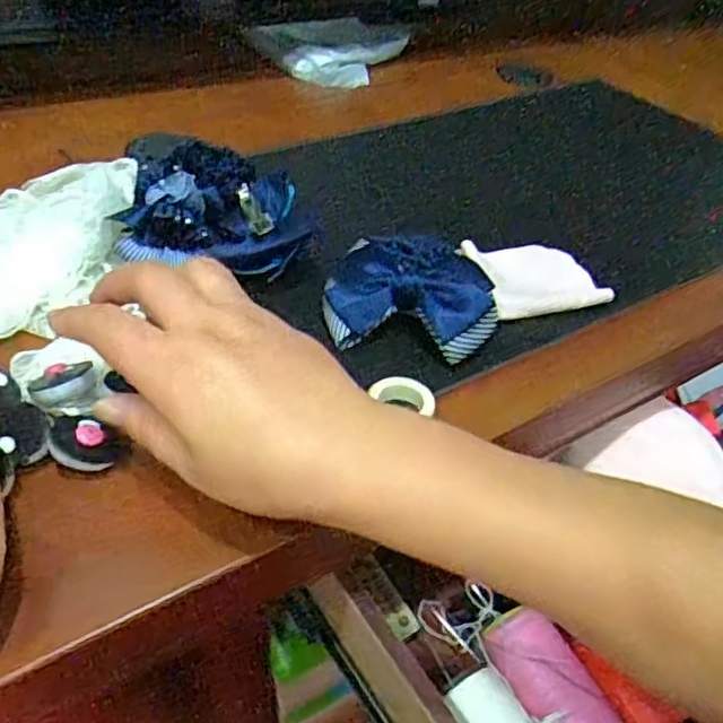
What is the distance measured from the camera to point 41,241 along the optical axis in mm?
417

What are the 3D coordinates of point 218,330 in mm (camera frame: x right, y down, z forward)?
(-61, -13, 293)

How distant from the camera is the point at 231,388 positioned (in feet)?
0.899

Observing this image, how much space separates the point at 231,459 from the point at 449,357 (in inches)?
6.83

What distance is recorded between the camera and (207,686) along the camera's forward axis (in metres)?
0.836

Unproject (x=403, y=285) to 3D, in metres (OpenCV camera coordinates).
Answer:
(0.025, -0.045, 0.405)

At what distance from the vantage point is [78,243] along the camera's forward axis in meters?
0.422

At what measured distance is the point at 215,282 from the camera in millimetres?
314

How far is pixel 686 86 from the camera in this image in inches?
40.97

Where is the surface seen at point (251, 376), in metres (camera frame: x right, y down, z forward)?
(-0.044, 0.006, 0.278)

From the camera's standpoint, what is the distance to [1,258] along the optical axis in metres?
0.410

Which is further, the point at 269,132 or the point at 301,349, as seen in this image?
the point at 269,132

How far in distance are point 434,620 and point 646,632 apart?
23.0 centimetres

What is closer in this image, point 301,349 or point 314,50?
point 301,349

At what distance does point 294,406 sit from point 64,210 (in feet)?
0.798

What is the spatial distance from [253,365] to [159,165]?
259 mm

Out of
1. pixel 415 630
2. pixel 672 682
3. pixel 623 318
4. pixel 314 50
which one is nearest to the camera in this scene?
pixel 672 682

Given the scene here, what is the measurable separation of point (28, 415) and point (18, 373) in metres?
0.034

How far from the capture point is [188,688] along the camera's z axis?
32.86 inches

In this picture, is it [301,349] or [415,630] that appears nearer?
[301,349]

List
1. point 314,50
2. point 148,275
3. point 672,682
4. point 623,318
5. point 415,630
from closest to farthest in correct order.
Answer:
point 672,682
point 148,275
point 415,630
point 623,318
point 314,50

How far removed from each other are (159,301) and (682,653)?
0.802ft

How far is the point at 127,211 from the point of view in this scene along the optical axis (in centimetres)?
44.0
